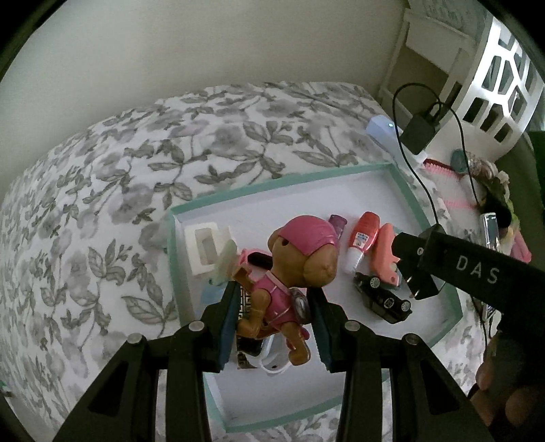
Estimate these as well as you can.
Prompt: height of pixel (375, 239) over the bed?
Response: Relative to the bed, the height of pixel (375, 239) is 2 centimetres.

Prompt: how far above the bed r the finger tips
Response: The fingertips are 7 centimetres off the bed.

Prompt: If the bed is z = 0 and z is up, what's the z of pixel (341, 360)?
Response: Relative to the bed, the height of pixel (341, 360) is 13 centimetres.

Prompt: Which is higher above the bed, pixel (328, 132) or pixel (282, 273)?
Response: Of pixel (328, 132) and pixel (282, 273), pixel (282, 273) is higher.

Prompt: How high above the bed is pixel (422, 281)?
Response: Measured up from the bed, pixel (422, 281) is at 9 centimetres.

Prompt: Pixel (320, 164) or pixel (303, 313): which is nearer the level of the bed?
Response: The one that's lower is pixel (320, 164).

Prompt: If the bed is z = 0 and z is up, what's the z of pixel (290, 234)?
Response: Relative to the bed, the height of pixel (290, 234) is 11 centimetres.

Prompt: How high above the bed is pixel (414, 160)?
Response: Pixel (414, 160) is 2 centimetres above the bed.

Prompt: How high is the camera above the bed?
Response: The lens's height over the bed is 20 centimetres.

